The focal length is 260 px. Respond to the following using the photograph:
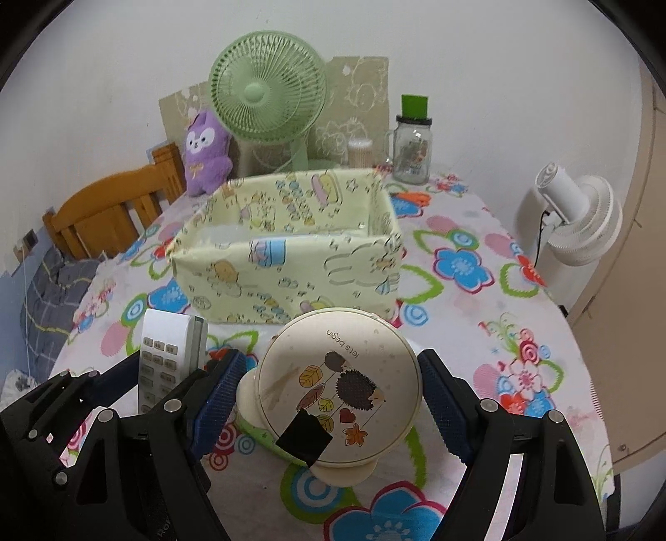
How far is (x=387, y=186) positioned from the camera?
0.478 meters

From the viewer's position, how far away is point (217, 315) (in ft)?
0.785

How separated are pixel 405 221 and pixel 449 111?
0.391 m

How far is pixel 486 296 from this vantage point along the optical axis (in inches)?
9.97

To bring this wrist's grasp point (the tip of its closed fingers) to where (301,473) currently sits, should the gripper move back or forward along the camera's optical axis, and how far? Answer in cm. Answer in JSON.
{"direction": "forward", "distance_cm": 1.9}

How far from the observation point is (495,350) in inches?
8.00

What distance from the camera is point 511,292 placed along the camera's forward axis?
25.3cm

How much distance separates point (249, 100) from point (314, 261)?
32.8 cm

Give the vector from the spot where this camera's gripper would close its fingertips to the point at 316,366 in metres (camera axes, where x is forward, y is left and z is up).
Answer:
(-0.022, 0.008, 0.001)

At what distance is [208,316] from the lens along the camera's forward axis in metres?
0.241

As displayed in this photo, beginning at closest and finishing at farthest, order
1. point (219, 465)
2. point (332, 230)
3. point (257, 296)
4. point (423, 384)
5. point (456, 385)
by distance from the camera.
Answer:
point (456, 385) → point (423, 384) → point (219, 465) → point (257, 296) → point (332, 230)

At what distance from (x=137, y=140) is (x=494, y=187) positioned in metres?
1.075

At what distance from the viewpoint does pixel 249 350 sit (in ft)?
0.750

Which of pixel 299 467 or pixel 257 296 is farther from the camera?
pixel 257 296

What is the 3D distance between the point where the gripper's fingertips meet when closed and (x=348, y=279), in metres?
0.079

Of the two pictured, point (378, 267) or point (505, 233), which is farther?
point (505, 233)

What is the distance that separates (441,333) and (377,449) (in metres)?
0.164

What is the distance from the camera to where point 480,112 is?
460mm

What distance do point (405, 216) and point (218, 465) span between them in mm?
400

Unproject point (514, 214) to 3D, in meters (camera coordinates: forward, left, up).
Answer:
(0.648, -0.588, 0.227)

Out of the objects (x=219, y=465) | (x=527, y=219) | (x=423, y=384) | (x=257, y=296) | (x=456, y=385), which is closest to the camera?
(x=456, y=385)

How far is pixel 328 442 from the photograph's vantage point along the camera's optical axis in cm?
8.9

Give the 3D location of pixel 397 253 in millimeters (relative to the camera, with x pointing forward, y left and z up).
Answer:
(179, -48, 23)

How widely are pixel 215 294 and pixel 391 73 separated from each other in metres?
0.591

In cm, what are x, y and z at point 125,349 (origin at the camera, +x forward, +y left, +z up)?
(23.2, 25.1, -7.8)

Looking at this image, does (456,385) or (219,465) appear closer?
(456,385)

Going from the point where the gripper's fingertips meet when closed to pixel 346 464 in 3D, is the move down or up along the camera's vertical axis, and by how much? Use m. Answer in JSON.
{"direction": "down", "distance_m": 0.035}
